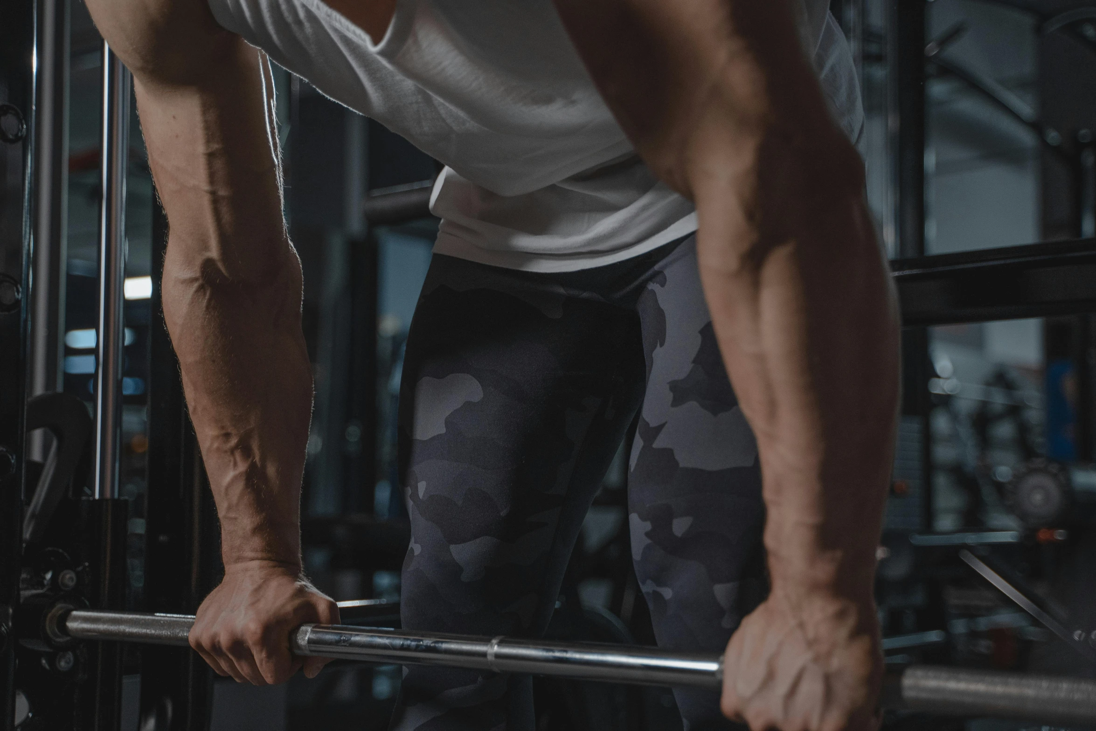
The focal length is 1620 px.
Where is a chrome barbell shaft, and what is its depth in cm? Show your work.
Position in the image: (432, 648)
Opposite edges: (59, 620), (717, 670)
Size in pixels = sqrt((717 - 59)^2 + (670 - 620)^2) = 660 px
Actual size: about 46.3 cm
Distance = focal length * actual size / size in pixels = 1620 * 46.3 / 660 = 113.6 cm
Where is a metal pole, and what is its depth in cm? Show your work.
Position in the image: (111, 275)
Opposite edges: (104, 42), (107, 496)
Size in pixels = sqrt((107 - 104)^2 + (496 - 42)^2) = 454 px
Actual size: about 45.9 cm
Distance = focal length * actual size / size in pixels = 1620 * 45.9 / 454 = 163.8 cm
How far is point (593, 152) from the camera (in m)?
1.181
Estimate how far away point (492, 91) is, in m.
1.135
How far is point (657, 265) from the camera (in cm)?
118.0
